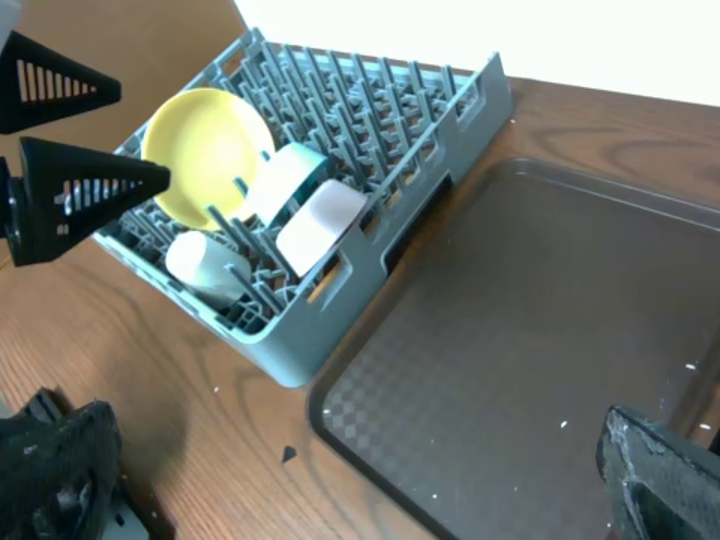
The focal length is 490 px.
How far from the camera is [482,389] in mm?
466

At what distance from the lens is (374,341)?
532mm

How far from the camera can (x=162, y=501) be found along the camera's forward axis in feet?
1.667

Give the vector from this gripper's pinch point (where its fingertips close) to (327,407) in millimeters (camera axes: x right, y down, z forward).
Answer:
(-32, 108, 411)

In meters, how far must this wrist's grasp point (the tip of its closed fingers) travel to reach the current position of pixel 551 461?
0.379

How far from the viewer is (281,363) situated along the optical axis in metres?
0.495

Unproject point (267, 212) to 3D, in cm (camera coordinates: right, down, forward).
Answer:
(-11.0, -6.9, 57.9)

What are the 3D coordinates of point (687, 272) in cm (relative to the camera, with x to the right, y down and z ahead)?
(31.1, 0.2, 46.3)

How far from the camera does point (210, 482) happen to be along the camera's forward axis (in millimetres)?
503

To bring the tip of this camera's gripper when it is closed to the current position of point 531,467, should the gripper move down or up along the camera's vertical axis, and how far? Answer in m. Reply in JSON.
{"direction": "down", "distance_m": 0.133}

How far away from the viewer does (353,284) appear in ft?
1.751

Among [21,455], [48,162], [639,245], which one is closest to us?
[21,455]

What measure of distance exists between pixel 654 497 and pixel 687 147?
23.15 inches

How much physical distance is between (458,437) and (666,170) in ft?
1.223

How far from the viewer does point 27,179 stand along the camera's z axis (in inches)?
8.53

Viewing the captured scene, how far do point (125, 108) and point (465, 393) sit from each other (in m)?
0.833

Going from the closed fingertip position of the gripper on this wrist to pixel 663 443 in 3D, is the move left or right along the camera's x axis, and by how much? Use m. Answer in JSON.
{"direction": "right", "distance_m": 0.049}

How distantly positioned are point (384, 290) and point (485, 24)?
1.337 ft

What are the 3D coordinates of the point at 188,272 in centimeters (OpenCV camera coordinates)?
(-19.5, 0.3, 55.0)

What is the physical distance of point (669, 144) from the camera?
1.820 ft

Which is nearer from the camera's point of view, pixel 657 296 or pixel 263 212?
pixel 657 296

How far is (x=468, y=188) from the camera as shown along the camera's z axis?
0.610 meters

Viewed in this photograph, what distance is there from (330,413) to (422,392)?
0.318 feet

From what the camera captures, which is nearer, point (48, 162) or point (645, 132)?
point (48, 162)

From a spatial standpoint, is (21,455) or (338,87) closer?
(21,455)

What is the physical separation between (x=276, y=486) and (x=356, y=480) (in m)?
0.083

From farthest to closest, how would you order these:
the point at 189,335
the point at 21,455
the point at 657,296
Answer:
the point at 189,335
the point at 657,296
the point at 21,455
